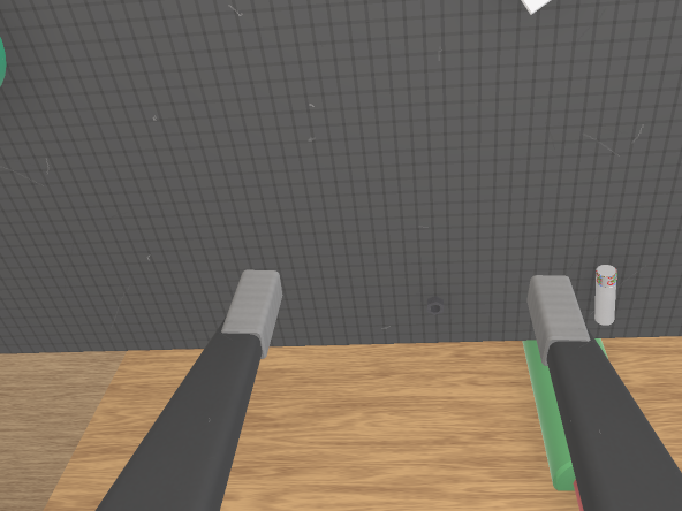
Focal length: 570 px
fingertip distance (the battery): 13 inches
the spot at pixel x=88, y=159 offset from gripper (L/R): 9 inches to the left
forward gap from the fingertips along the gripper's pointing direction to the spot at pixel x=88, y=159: 9 inches
